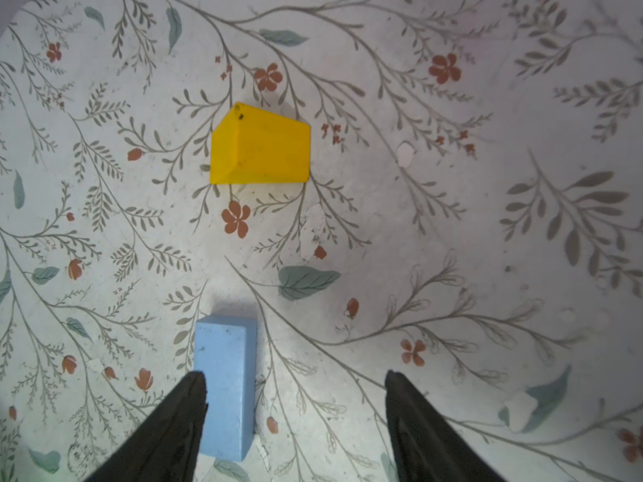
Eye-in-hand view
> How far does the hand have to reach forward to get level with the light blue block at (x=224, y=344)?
~0.035 meters.
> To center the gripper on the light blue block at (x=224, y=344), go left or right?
Left.
